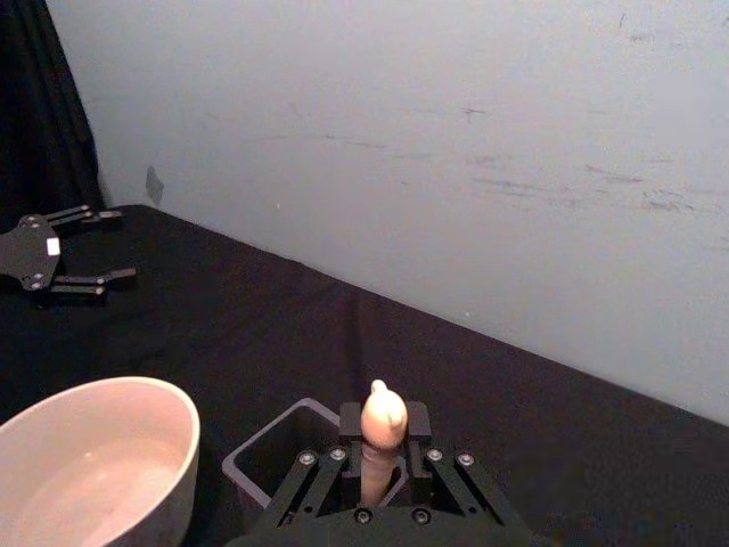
how far away is the spot at <349, 276> from the spot at <496, 127>
(in inches)
10.3 inches
Depth of the spot at <496, 127> from the viewer? (in inches)
14.9 inches
How far is the spot at <463, 34> from the spot at <676, 410>? (in inches)
13.9 inches
How far apart are the spot at <100, 323> and the spot at <685, 479> in real space, point to point? (in inches)
21.9 inches
the depth at the spot at <676, 410>? (in inches)
14.2 inches
is the spot at <349, 276> more distant from the lens than the spot at <685, 479>
yes
